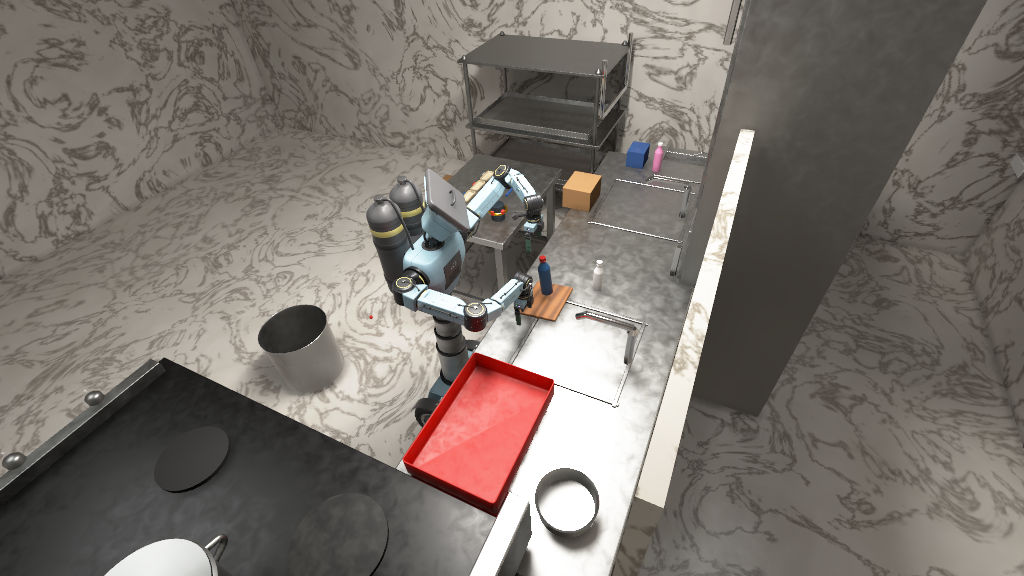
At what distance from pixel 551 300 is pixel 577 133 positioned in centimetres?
187.9

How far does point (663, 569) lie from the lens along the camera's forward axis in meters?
2.26

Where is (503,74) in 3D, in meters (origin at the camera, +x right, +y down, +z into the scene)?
(-0.077, -1.944, 4.309)

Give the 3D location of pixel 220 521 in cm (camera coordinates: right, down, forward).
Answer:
(-100.6, 80.5, 163.2)

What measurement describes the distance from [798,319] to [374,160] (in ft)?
15.24

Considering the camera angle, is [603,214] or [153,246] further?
[153,246]

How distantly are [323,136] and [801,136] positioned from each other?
5.65 metres

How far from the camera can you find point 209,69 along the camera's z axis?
5319 millimetres

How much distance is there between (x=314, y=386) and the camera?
307.1cm

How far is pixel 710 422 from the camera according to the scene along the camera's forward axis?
9.202 ft

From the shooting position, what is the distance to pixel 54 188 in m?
4.36

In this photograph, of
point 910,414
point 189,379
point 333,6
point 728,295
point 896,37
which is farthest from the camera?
point 333,6

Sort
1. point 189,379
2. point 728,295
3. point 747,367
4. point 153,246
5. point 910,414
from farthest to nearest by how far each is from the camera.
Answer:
point 153,246 → point 910,414 → point 747,367 → point 728,295 → point 189,379

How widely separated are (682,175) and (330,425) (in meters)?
2.80

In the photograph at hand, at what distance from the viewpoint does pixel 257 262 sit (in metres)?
4.17

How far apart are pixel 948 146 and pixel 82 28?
7116 mm

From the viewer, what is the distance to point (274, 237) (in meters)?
4.44

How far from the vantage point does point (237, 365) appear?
10.902 feet

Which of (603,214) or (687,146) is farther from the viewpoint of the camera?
(687,146)

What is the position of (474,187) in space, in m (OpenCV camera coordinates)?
(-0.259, -0.694, 3.266)

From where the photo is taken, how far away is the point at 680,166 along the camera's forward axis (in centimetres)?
329.0

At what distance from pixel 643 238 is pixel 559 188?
4.840 ft
